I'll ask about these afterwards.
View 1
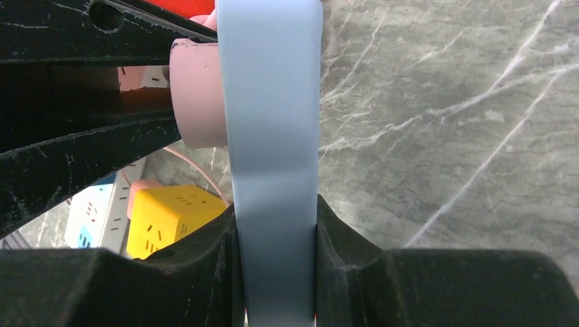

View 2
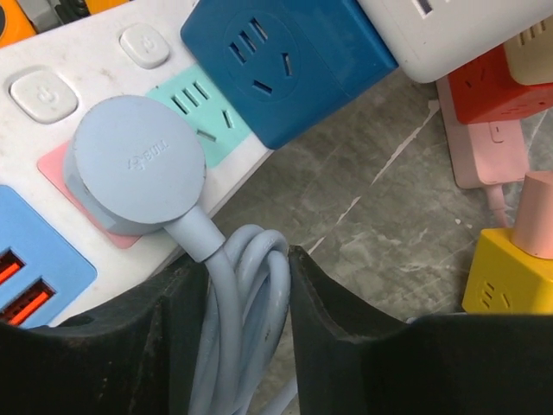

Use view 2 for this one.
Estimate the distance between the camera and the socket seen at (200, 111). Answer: 134 millimetres
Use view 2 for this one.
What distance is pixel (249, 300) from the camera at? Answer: 130 millimetres
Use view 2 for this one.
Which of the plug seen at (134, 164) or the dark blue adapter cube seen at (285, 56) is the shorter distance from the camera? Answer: The plug
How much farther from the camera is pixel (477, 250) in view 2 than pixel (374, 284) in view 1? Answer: 212 millimetres
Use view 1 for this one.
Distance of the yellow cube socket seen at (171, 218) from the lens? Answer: 213 millimetres
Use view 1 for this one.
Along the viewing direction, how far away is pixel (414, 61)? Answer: 178 millimetres
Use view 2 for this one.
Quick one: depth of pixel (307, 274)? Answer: 107 millimetres
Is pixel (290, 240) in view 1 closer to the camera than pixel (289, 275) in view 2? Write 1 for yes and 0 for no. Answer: 1
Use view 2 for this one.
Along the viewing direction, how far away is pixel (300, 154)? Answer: 262 millimetres
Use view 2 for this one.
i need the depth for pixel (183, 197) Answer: 107 millimetres
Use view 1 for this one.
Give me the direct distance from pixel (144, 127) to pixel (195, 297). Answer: 72 millimetres
